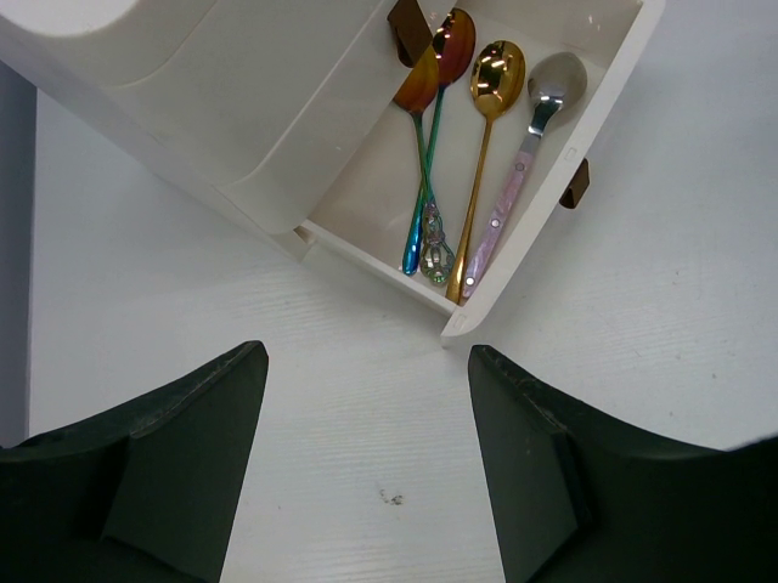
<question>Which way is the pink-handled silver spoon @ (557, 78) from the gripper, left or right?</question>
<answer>Right.</answer>
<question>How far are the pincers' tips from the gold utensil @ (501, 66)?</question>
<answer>29.0 cm.</answer>
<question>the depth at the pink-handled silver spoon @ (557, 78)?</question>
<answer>34.8 cm.</answer>
